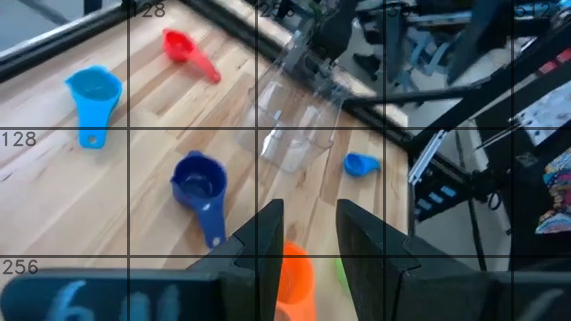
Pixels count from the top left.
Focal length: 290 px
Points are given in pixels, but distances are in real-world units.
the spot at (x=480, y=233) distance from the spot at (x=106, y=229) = 274.2 cm
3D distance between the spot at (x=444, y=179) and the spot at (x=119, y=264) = 81.9 cm
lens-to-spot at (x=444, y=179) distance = 83.0 cm
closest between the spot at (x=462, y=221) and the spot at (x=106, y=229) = the spot at (x=106, y=229)
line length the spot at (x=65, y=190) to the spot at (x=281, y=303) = 31.0 cm
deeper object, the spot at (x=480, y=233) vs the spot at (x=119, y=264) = the spot at (x=480, y=233)
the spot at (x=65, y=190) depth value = 36.4 cm
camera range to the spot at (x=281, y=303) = 36.6 cm
